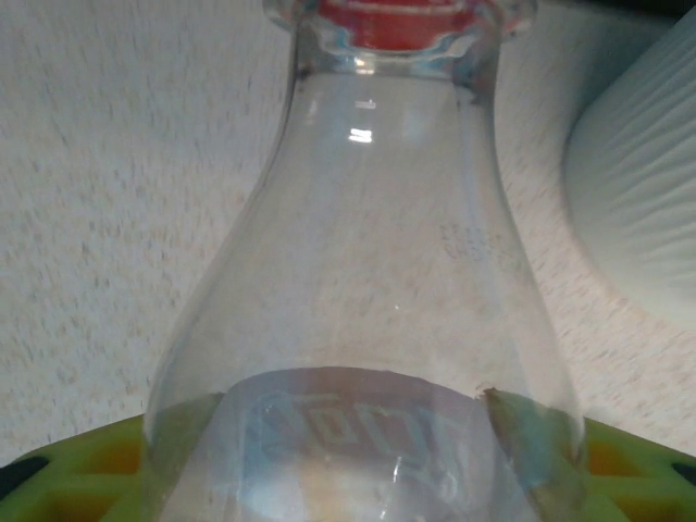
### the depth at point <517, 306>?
Approximately 12.3in.

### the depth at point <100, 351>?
Approximately 10.8in.

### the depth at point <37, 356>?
Approximately 10.6in.

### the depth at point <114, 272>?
Approximately 11.2in.

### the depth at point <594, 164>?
Approximately 11.7in.

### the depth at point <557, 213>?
Approximately 13.0in.

